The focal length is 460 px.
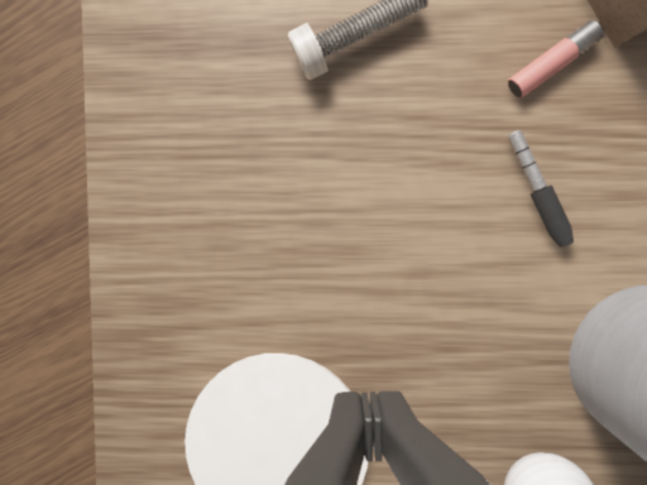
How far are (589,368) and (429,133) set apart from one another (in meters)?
0.130

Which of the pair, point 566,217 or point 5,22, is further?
point 5,22

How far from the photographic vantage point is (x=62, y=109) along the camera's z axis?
23.5 centimetres

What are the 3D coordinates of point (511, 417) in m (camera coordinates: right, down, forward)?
(0.093, 0.087, 0.229)

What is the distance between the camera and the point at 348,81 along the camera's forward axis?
0.225 meters

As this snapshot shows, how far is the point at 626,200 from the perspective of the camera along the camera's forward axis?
0.722ft

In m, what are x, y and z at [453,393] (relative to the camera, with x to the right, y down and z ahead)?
(0.064, 0.075, 0.230)

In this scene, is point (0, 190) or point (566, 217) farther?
point (0, 190)

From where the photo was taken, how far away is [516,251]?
0.224m

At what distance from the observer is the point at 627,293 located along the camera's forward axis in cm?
21.6

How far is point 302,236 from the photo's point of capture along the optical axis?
230mm

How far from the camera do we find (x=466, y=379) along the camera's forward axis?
0.229 metres

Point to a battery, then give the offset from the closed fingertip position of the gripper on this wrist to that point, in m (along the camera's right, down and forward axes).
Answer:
(555, 58), offset (0.090, -0.136, 0.062)

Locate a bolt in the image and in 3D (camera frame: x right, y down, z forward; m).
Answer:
[346,33], at (0.011, -0.094, 0.209)

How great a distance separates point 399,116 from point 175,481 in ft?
0.718

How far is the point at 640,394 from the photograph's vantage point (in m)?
0.171

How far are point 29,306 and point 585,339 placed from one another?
277mm

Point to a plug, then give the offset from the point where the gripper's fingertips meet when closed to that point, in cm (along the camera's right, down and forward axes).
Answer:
(542, 193), offset (8.6, -7.6, 6.6)

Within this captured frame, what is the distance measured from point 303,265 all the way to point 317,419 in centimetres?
7.7

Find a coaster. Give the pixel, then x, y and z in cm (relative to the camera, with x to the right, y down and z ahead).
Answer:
(259, 419), at (-3.2, 8.9, 23.2)
